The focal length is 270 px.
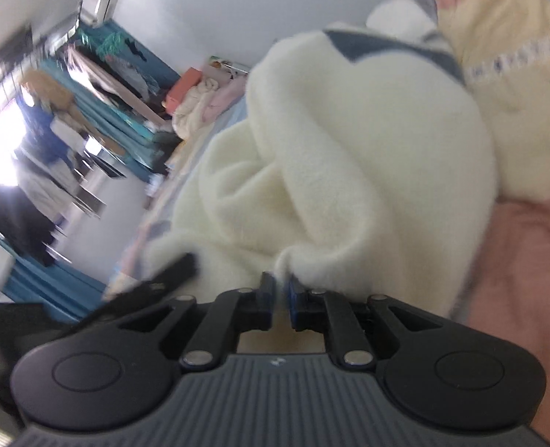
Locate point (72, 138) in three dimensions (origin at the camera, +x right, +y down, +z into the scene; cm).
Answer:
(-114.9, -46.8, 119.4)

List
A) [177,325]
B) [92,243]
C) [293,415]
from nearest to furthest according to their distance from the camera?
[293,415] < [177,325] < [92,243]

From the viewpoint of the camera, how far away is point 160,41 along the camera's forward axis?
1.80m

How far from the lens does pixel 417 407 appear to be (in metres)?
0.04

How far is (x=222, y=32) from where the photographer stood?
5.259ft

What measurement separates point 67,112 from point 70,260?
1294mm

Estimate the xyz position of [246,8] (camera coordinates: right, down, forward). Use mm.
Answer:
(-190, -1376, 1367)

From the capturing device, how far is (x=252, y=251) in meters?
0.15

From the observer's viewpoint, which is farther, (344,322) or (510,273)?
(510,273)

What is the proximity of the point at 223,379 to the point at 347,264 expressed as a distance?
70 millimetres

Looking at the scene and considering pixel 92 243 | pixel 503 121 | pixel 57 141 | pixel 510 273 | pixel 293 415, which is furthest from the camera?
pixel 92 243

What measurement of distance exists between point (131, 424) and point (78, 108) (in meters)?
1.92

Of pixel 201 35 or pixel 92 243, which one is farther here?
pixel 92 243

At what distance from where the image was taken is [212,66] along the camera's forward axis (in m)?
1.88

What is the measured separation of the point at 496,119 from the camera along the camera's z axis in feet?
0.58

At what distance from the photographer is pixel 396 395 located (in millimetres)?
44

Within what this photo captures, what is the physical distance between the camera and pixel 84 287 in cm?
189.8

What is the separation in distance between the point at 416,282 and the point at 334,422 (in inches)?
4.62

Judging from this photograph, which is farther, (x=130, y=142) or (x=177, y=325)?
(x=130, y=142)

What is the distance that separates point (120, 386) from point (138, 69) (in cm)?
210.4

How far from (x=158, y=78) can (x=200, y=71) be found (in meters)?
0.38

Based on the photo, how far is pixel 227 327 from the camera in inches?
2.89

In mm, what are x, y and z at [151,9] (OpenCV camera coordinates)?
(-975, -1646, 1489)
